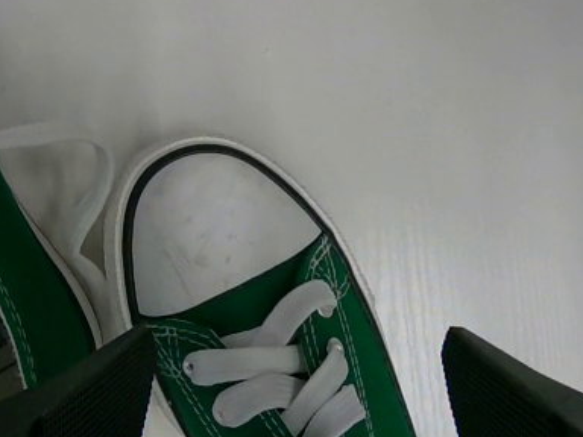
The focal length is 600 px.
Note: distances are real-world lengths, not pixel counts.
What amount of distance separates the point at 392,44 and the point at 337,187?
0.069m

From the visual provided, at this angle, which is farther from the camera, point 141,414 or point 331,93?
point 331,93

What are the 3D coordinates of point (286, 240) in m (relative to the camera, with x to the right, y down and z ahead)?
(-0.002, 0.008, 0.208)

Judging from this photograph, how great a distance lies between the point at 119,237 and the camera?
201 millimetres

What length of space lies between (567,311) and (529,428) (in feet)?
0.670

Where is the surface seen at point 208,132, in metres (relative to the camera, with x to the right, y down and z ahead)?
(-0.033, -0.034, 0.245)

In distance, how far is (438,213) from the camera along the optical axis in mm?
265

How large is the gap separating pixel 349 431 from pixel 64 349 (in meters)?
0.095

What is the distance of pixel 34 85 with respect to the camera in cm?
23.2

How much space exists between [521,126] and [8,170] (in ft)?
0.724

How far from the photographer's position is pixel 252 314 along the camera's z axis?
0.647 ft

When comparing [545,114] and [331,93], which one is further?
[545,114]

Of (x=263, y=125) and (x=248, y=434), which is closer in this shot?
(x=248, y=434)

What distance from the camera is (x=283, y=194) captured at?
0.702 ft

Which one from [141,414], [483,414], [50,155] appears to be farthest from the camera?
[50,155]

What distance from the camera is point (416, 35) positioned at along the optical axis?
27.1 cm

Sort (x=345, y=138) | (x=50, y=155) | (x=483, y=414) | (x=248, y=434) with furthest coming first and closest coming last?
(x=345, y=138) → (x=50, y=155) → (x=248, y=434) → (x=483, y=414)

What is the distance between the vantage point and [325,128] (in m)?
0.257

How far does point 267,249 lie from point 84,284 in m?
0.071

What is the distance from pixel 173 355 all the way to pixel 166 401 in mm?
23

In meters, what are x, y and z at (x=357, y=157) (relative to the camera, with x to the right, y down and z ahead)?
(0.028, -0.026, 0.259)

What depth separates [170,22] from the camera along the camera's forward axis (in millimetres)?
247

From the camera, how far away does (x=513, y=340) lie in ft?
0.877
